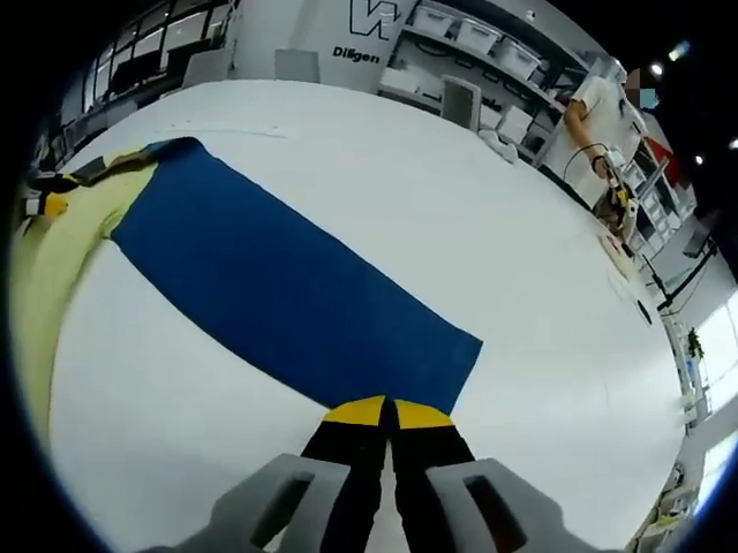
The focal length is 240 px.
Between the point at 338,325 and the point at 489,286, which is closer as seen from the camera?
the point at 338,325

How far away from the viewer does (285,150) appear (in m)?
0.24

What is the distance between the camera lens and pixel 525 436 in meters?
0.13

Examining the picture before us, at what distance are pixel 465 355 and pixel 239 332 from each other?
5.49 inches

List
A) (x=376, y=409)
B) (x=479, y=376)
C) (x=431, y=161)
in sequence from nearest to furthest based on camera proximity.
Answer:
(x=376, y=409), (x=479, y=376), (x=431, y=161)

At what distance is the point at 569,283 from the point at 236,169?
0.43 meters

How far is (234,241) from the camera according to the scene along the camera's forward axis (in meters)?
0.15

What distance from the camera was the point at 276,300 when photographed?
0.440ft

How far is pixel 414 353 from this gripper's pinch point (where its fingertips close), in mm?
23

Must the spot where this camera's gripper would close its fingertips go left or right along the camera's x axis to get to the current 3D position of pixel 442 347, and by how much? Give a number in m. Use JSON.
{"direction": "right", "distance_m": 0.027}

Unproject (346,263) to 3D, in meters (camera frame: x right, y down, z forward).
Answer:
(-0.025, -0.018, 0.167)

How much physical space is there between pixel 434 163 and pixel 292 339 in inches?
13.43

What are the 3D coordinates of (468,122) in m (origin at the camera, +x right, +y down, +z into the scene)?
(0.419, -0.813, 0.938)

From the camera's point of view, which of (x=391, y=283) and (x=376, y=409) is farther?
(x=391, y=283)

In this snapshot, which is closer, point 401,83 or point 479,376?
point 479,376

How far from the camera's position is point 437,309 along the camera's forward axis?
169 millimetres

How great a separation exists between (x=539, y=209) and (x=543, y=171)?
643 mm

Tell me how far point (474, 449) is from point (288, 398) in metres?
0.11

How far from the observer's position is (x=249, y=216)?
0.17 m

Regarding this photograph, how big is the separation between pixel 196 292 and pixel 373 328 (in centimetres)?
11.3

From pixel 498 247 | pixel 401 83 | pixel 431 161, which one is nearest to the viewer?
pixel 498 247

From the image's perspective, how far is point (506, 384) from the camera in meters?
0.15

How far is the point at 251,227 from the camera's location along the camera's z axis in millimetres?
159

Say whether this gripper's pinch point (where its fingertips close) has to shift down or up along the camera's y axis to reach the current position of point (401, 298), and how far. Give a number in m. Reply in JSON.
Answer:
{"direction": "up", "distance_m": 0.048}

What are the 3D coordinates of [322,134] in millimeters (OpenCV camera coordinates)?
(-89, -227, 298)

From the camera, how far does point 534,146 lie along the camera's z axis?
182.0cm

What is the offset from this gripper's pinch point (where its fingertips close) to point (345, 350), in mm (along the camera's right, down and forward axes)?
(-32, -21, 2)
